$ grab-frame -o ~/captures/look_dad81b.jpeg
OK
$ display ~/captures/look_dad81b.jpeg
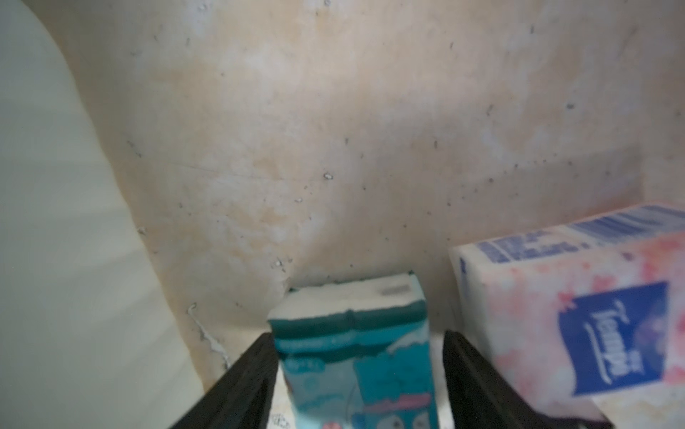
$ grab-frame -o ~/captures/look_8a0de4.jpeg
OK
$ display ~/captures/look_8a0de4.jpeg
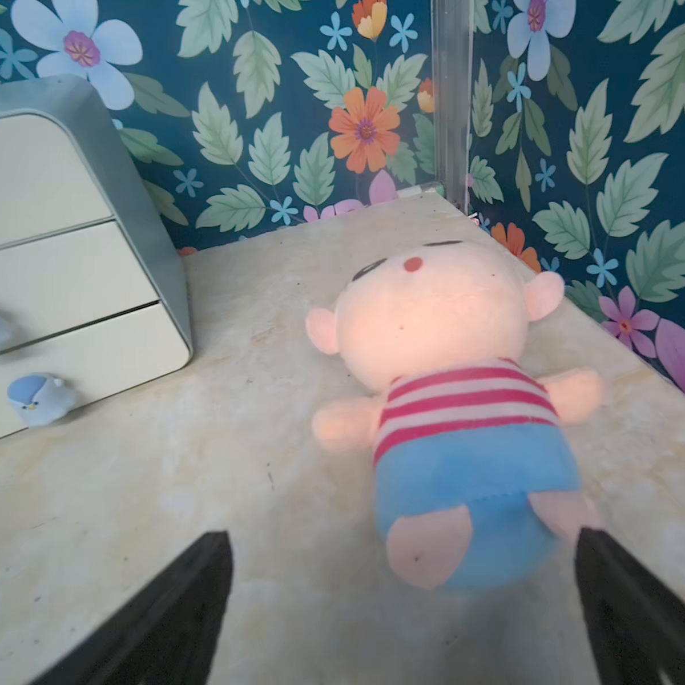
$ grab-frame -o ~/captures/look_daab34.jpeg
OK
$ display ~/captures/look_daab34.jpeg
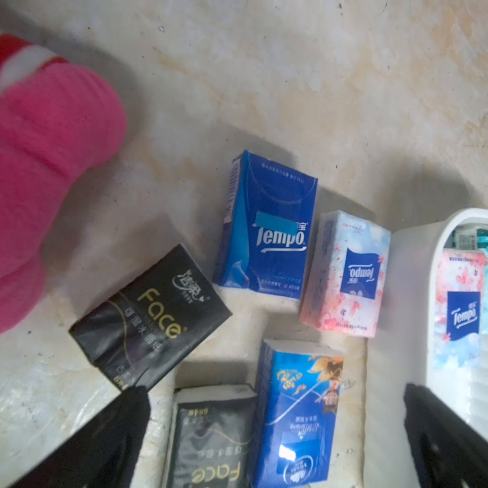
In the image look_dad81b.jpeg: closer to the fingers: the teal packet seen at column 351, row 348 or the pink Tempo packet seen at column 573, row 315 the teal packet
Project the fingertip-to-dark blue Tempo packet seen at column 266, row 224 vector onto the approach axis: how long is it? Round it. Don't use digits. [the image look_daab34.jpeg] eight centimetres
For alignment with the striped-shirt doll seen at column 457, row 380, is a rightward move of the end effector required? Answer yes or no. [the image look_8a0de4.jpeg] yes
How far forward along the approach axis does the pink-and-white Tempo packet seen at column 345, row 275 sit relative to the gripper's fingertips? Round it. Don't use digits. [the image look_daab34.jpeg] nine centimetres
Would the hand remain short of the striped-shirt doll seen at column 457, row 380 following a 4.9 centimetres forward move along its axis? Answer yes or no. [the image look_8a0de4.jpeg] yes
